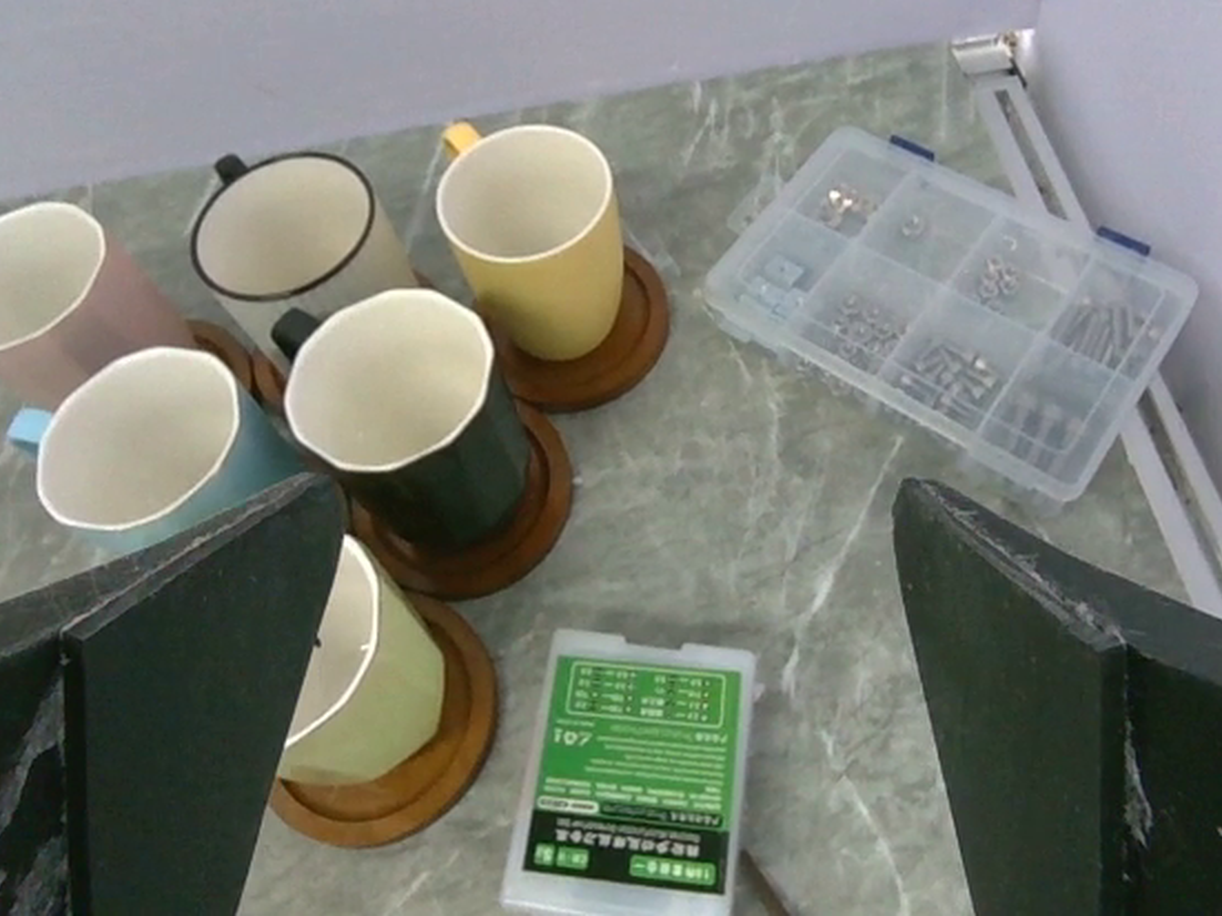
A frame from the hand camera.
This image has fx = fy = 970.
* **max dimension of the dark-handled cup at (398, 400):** 4.5 in.
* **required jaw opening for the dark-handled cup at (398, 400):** 3.1 in.
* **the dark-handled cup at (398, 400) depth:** 16.8 in.
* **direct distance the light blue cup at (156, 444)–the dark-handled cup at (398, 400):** 4.0 in.
